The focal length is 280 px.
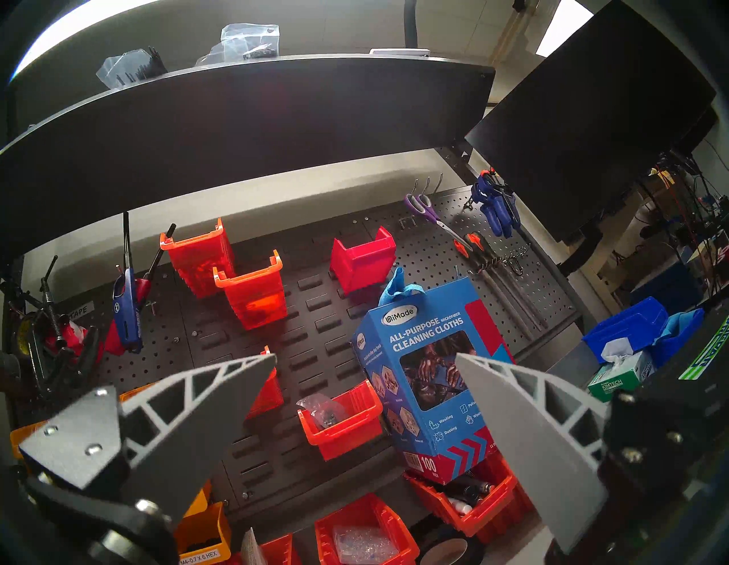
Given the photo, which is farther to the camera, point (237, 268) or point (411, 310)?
point (237, 268)

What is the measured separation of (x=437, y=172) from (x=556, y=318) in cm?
69.0

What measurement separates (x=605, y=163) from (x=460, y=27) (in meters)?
1.51

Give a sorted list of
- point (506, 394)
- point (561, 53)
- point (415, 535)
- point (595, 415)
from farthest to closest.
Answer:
1. point (561, 53)
2. point (415, 535)
3. point (506, 394)
4. point (595, 415)

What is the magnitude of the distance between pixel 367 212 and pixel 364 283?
243 millimetres

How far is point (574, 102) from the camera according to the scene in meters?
0.51

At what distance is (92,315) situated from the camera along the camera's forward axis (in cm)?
47.3

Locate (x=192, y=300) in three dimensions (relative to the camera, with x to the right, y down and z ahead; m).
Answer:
(-0.350, 0.033, 0.538)

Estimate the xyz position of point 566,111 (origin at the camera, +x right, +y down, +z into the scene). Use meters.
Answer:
(0.457, -0.388, 0.529)

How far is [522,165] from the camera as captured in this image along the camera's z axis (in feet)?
1.99

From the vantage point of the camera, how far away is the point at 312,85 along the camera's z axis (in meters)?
0.56

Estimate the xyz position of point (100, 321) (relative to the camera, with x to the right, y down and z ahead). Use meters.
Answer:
(-0.534, 0.076, 0.473)

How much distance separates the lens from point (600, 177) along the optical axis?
50.4cm

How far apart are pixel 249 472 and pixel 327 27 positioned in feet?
4.92

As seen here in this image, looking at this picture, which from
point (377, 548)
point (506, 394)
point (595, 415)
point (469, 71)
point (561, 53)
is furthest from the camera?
point (469, 71)

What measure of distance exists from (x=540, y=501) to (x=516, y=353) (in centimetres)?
64.2

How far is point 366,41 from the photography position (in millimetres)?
1100

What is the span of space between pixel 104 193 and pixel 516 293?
1.02 metres

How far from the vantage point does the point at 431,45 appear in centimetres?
139.6

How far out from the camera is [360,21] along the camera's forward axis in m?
1.01

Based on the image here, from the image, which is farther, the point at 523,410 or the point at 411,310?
the point at 411,310

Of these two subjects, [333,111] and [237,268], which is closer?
[237,268]

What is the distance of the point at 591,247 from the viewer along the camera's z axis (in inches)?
25.84
